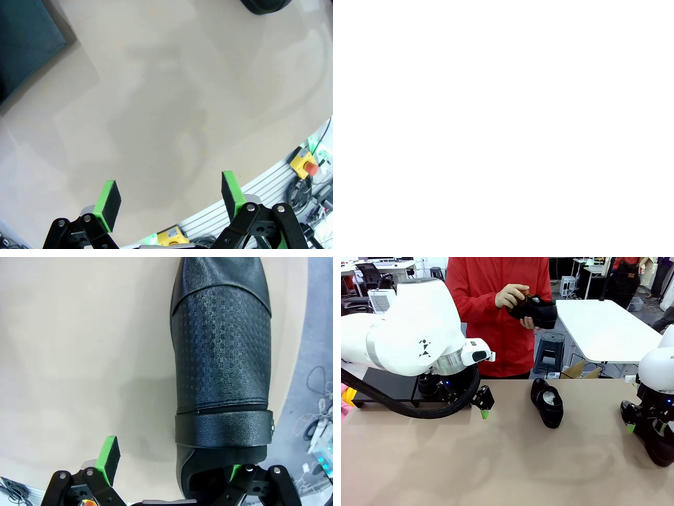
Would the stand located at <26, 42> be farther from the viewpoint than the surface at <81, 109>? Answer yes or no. No.
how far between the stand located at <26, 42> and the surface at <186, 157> 12.6 inches.
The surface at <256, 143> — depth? 13.5 inches.
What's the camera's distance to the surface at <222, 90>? 12.1 inches.
